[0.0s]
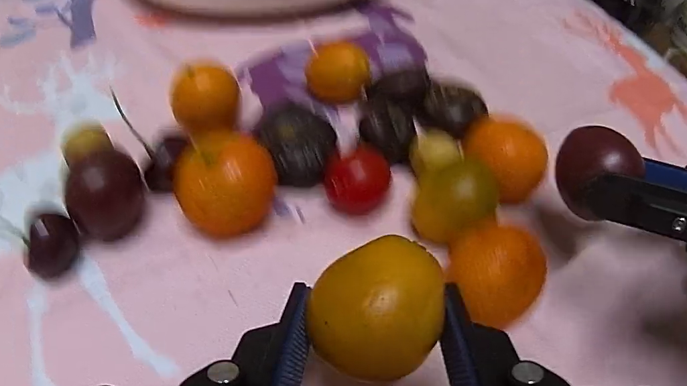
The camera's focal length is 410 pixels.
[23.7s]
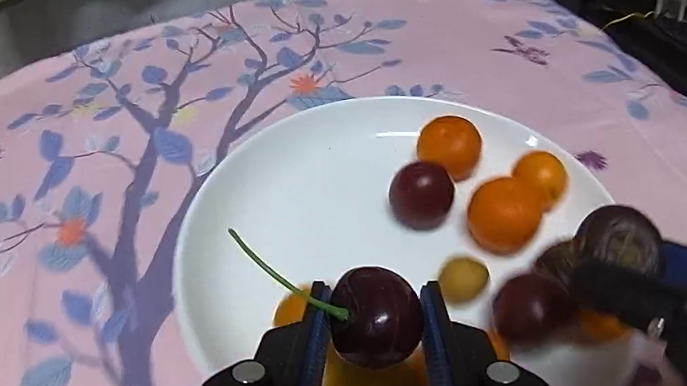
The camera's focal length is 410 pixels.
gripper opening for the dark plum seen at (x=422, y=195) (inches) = 1.5
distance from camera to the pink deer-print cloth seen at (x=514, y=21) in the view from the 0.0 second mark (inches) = 14.0
